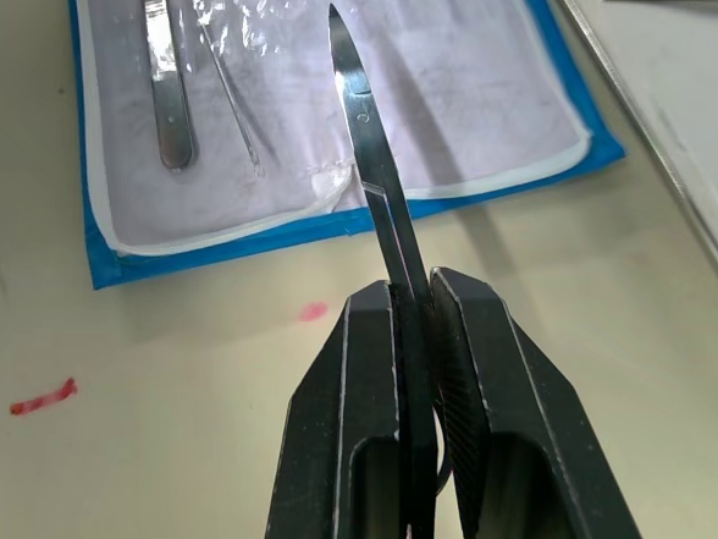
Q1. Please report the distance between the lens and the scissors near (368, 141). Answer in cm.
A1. 11.6

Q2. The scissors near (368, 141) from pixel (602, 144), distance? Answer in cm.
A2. 10.7

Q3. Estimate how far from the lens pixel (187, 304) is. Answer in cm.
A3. 15.8

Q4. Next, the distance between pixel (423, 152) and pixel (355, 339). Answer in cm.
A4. 10.8

